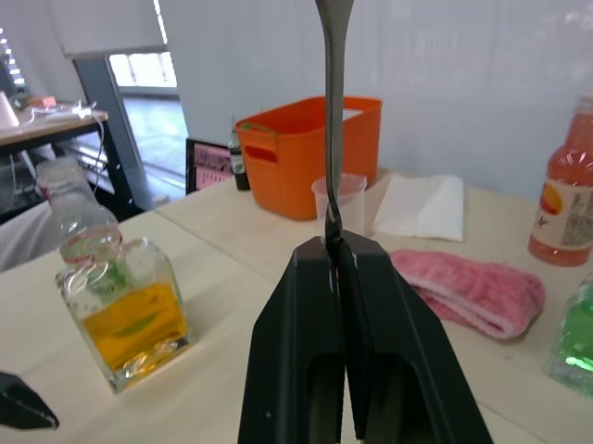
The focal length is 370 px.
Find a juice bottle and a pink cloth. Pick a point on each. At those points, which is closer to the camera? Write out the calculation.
Juice bottle: pixel (561, 240), depth ≈ 41.4 cm
Pink cloth: pixel (493, 298), depth ≈ 35.2 cm
Comparison: 35.2 < 41.4
Closer to the camera: pink cloth
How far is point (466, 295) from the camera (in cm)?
36.0
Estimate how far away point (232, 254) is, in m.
0.527
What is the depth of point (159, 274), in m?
0.326
